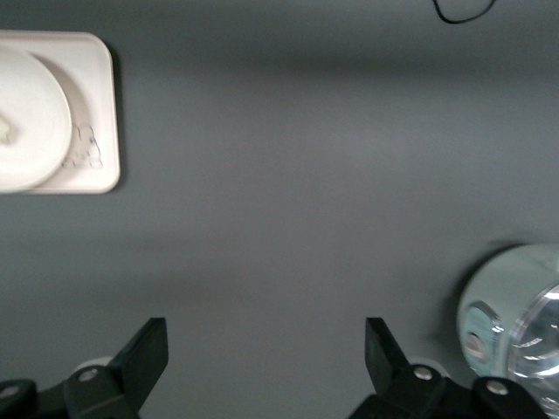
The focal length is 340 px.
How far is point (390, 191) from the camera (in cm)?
52.2
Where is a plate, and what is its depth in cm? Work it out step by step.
Location: (33, 104)
Opposite edges: (35, 58), (35, 185)
Size in pixels = 185 − 58 = 127 px
Actual size ≈ 17.6 cm
Depth = focal length × actual size / size in pixels = 340 × 17.6 / 127 = 47.1 cm
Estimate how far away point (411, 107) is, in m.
0.50
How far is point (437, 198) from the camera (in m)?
0.53
